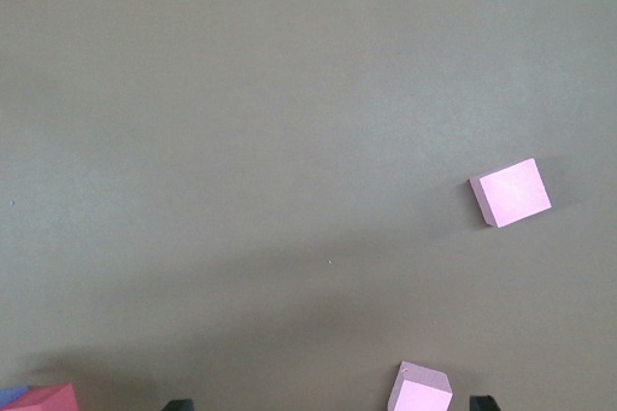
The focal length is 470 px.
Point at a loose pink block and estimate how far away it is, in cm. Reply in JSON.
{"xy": [421, 400], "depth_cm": 54.1}
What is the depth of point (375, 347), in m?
0.598
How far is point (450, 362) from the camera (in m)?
0.597
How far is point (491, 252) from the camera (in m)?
0.578
